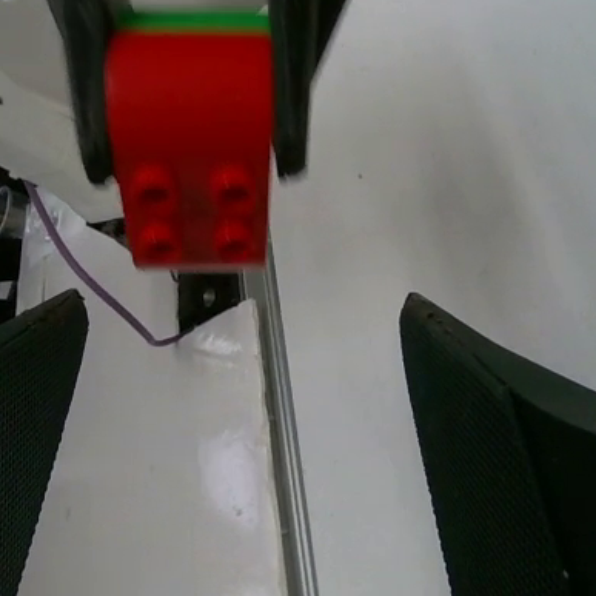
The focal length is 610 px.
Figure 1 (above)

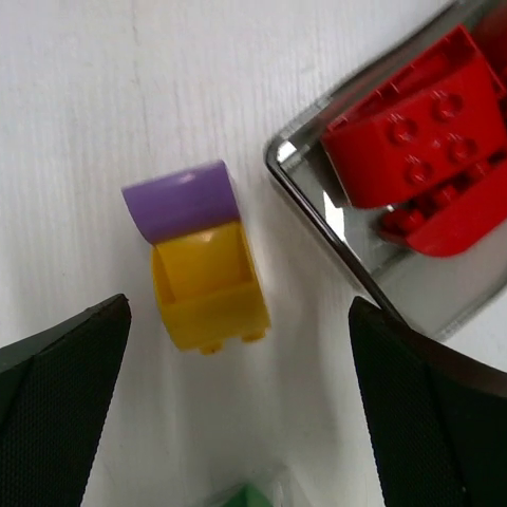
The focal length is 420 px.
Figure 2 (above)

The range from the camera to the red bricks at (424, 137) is 140 mm.
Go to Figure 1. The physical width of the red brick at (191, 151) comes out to 30 mm.
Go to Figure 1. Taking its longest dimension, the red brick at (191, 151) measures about 54 mm.
